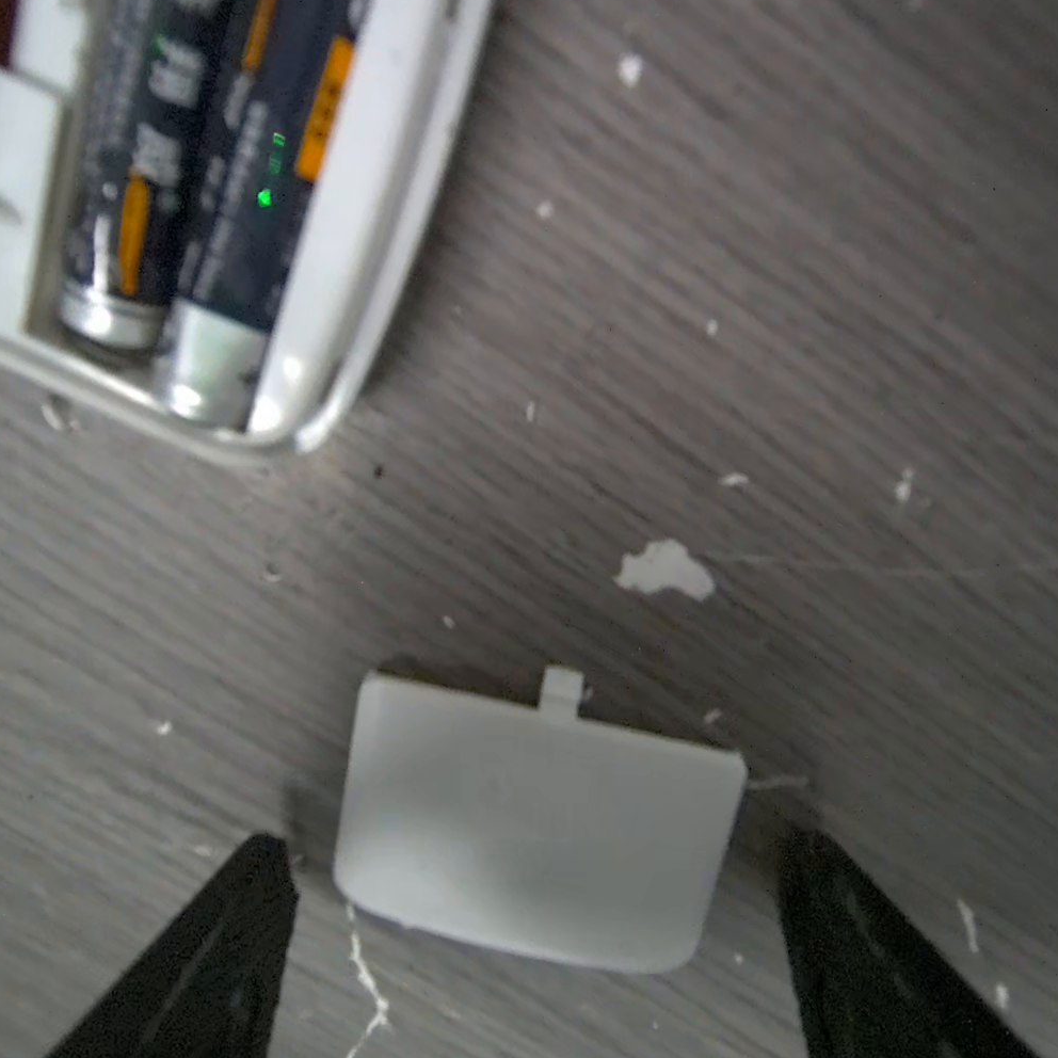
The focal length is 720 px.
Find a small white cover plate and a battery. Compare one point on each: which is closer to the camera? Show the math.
Small white cover plate: pixel (533, 833), depth ≈ 9.3 cm
Battery: pixel (291, 46), depth ≈ 5.8 cm
Comparison: 5.8 < 9.3
Closer to the camera: battery
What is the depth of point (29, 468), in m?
0.085
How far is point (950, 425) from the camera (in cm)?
7.6
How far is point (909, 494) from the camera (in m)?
0.078
